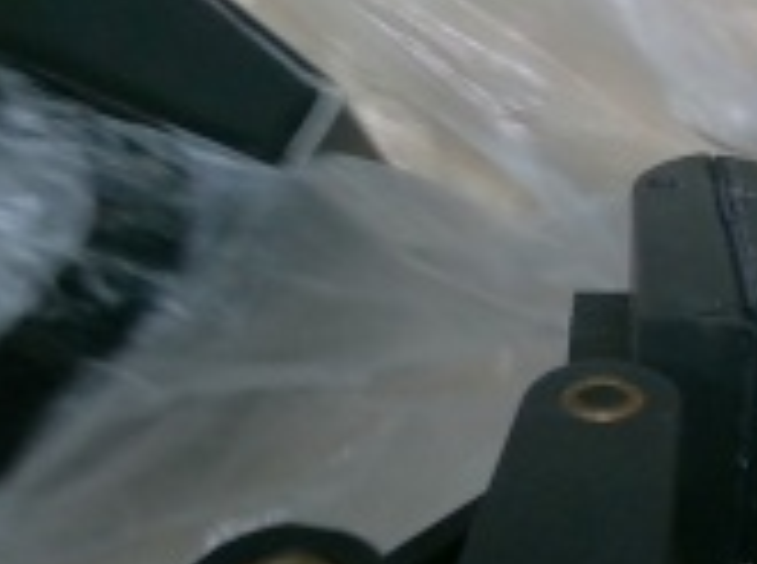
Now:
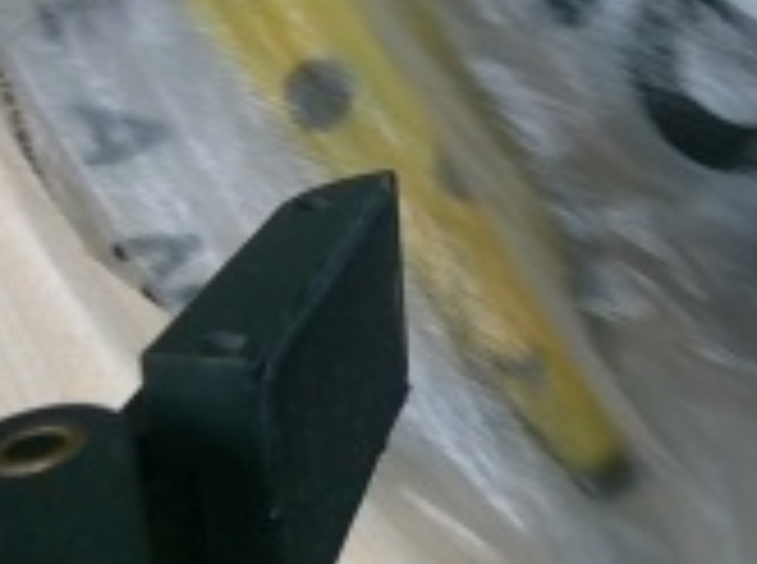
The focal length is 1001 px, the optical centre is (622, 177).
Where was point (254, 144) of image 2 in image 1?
out of view
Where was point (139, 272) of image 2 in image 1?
out of view
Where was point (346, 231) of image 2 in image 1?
on the gripper
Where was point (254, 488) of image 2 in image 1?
on the gripper
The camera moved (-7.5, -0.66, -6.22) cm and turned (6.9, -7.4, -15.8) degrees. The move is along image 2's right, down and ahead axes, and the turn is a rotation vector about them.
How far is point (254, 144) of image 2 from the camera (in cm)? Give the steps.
Same point in image 1: out of view, so can't triangulate
Depth by eye ≈ 17.9 cm
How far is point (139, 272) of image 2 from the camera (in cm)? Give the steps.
Same point in image 1: out of view, so can't triangulate
Depth by eye ≈ 17.9 cm
